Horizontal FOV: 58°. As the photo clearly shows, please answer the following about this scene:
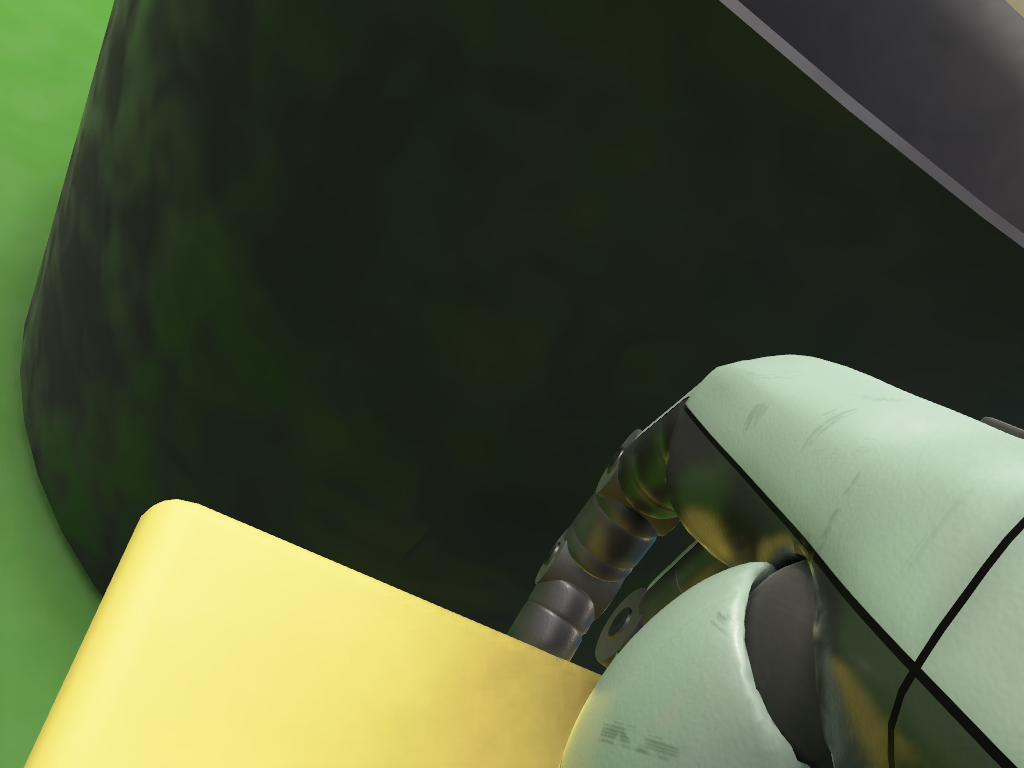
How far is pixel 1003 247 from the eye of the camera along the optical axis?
0.195 meters

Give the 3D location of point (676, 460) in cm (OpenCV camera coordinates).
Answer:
(2.3, 1.1, 12.7)

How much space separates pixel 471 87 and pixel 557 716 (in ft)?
0.492

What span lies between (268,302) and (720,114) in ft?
0.532

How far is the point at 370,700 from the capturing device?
0.152 m

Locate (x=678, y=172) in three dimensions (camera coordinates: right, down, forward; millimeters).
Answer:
(40, -50, 218)

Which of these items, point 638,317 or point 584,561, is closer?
point 584,561

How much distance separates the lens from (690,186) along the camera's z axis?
21.9 centimetres

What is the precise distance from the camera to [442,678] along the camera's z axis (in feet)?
0.531

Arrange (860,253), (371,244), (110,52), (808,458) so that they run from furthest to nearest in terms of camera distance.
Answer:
(110,52)
(371,244)
(860,253)
(808,458)

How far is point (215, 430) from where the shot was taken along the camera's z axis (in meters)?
0.341

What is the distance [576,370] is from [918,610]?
191mm

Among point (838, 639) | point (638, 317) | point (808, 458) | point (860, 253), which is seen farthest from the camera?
point (638, 317)

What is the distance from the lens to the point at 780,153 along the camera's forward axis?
0.201 metres

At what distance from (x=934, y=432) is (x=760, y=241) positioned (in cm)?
13.8

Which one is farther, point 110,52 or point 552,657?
point 110,52

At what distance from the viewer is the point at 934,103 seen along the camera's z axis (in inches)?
25.22

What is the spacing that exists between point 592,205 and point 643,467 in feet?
0.293

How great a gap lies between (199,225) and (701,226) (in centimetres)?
17.6

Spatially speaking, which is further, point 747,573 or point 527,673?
point 527,673

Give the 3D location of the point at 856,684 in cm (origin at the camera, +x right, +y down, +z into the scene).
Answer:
(2.6, 2.3, 7.1)

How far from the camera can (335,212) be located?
27.0cm

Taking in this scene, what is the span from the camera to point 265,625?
5.84 inches
